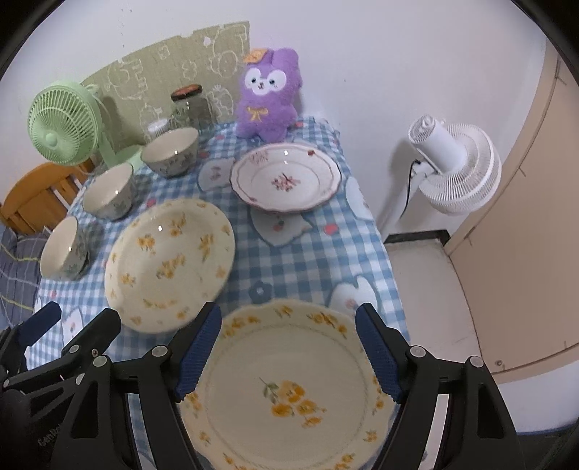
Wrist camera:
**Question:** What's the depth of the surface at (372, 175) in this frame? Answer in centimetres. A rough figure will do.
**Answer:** 72 centimetres

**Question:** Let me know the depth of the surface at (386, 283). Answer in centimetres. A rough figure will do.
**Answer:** 27 centimetres

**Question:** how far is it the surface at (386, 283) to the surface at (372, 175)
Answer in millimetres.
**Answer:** 566 millimetres

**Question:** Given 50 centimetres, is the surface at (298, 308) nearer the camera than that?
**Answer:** Yes

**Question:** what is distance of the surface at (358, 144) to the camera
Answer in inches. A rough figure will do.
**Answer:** 24 inches

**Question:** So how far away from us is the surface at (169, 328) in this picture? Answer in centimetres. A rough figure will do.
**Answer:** 21 centimetres

